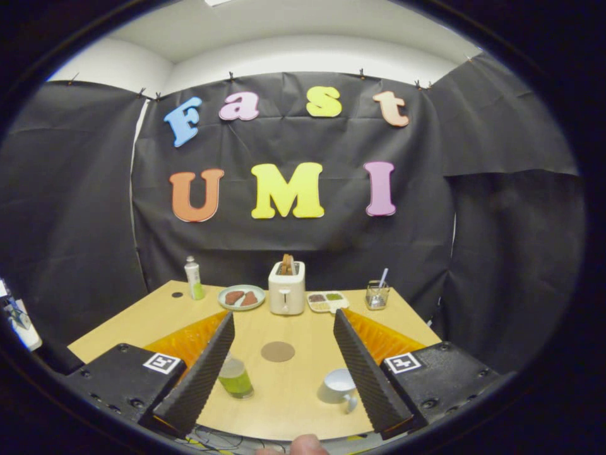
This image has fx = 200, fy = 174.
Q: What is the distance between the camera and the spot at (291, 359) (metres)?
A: 0.407 m
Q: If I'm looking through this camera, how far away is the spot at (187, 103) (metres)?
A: 0.850 m
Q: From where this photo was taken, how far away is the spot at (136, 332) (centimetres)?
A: 38.0 cm
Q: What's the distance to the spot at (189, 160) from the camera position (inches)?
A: 35.6 in
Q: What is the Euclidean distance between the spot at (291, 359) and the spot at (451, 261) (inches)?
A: 38.1 in
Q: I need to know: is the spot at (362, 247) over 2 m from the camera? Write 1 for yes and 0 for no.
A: 0
